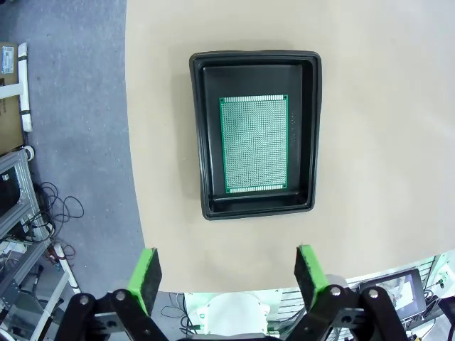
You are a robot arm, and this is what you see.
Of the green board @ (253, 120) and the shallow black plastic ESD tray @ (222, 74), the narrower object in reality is the green board.
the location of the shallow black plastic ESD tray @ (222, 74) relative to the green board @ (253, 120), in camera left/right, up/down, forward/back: 36 mm to the left, 48 mm up and 23 mm back
